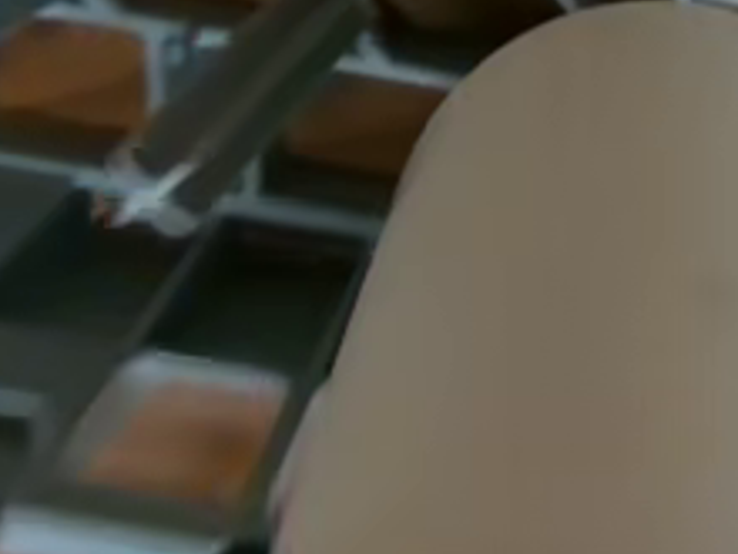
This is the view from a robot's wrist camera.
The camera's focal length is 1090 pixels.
So which is further, the spot at (216, 5) or the spot at (280, 485)?
spot at (216, 5)
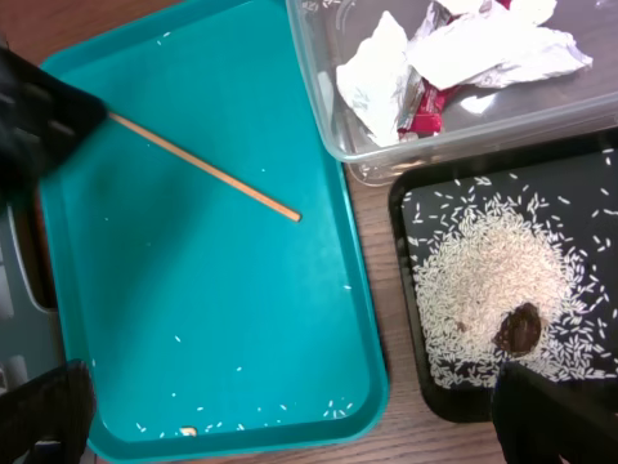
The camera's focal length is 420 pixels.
So which is further, the spot at (531, 38) or the spot at (204, 187)?
spot at (204, 187)
